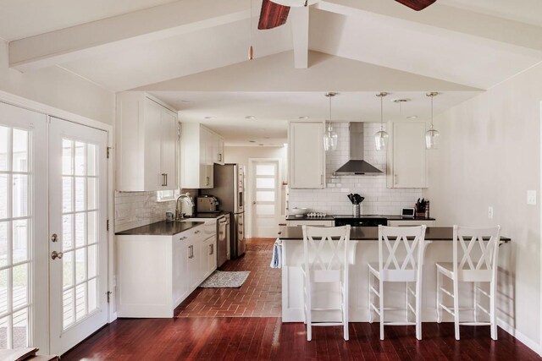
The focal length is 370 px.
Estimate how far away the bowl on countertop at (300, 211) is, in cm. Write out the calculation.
Opposite edges: (290, 211), (308, 212)
Physical size ≈ 29.9 cm
Size in pixels = √((308 − 290)² + (212 − 211)²) = 18 px
Distance = focal length × physical size ÷ size in pixels = 370 × 29.9 ÷ 18 = 614.6 cm
